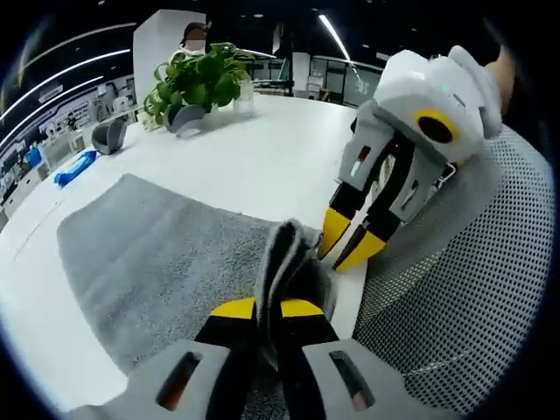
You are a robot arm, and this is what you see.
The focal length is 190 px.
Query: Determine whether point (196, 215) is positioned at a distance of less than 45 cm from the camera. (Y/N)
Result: Y
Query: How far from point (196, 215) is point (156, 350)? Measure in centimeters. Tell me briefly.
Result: 15.2 cm
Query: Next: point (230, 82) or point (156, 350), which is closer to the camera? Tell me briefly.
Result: Point (156, 350) is nearer the lens.
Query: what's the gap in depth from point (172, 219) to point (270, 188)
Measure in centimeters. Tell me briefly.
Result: by 5.6 cm
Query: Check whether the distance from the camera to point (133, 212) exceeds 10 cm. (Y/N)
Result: Y
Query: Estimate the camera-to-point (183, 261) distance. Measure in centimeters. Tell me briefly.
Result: Estimated at 15.4 cm.
